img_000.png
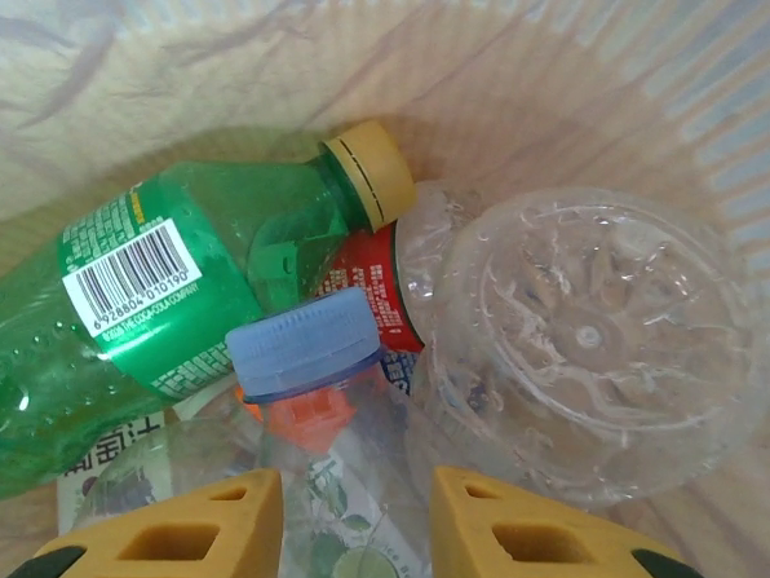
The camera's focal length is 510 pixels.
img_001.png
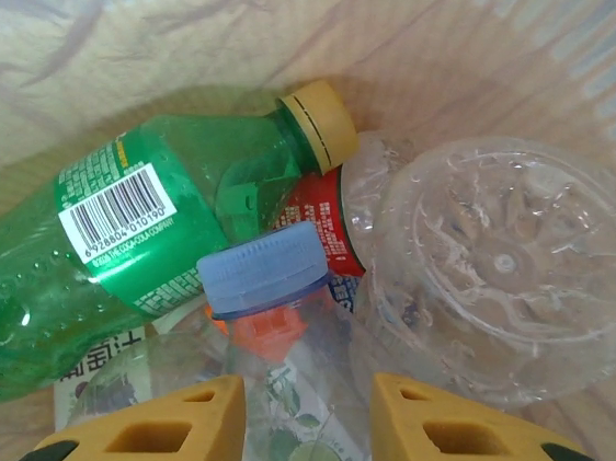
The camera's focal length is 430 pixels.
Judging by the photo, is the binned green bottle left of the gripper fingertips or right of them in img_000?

left

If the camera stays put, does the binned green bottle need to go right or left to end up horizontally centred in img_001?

right

